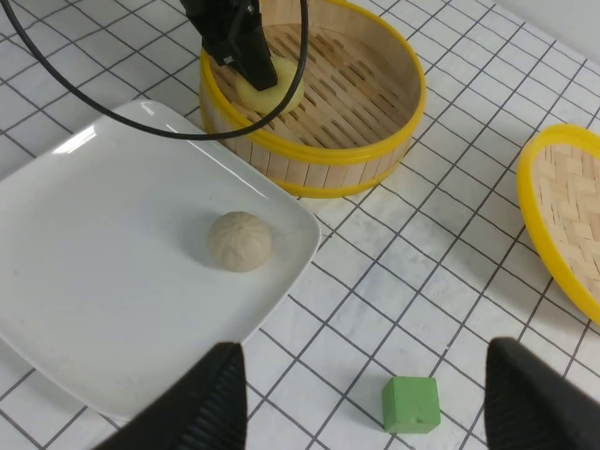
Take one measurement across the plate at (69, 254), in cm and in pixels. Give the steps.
Actual size ≈ 24.0 cm
Opposite edges: (23, 356), (219, 144)
Size in the image = √((219 - 23)² + (356 - 144)²) = 289 px
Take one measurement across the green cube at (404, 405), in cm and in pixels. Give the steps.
Actual size ≈ 4.2 cm
Opposite edges: (383, 405), (439, 405)
Size in the image = 439 - 383 = 56 px
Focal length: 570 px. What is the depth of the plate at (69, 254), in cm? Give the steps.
Distance = focal length × actual size / size in the image = 570 × 24.0 / 289 = 47.3 cm
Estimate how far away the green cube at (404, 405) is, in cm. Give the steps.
Distance = focal length × actual size / size in the image = 570 × 4.2 / 56 = 42.8 cm
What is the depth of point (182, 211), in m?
0.502
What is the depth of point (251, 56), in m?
0.480
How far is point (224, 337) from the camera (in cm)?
44.9
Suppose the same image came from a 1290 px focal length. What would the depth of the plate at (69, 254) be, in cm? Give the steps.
Distance = focal length × actual size / size in the image = 1290 × 24.0 / 289 = 107.1 cm
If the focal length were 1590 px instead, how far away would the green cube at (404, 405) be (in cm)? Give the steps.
Distance = focal length × actual size / size in the image = 1590 × 4.2 / 56 = 119.2 cm
